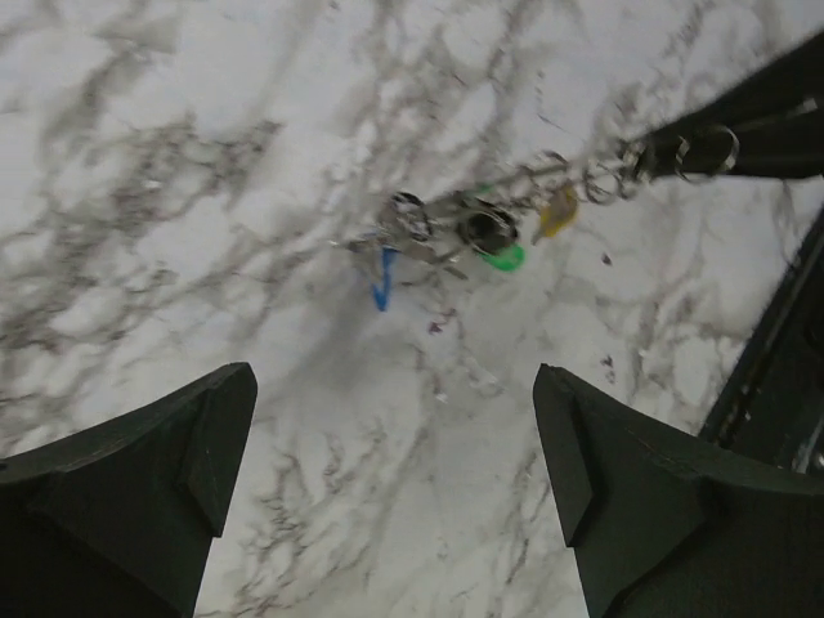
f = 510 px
Prompt: Suppose this photo were printed on window glass so it reads correctly from indoors. Seen from outdoors, is the blue tag @ (381, 292) to the left or right of the green key tag @ (507, 263)?
Response: Right.

Prompt: In a swap of the green key tag @ (507, 263) and the blue tag @ (381, 292), is the blue tag @ (381, 292)'s trip across the image toward the right or left?
Response: Right.

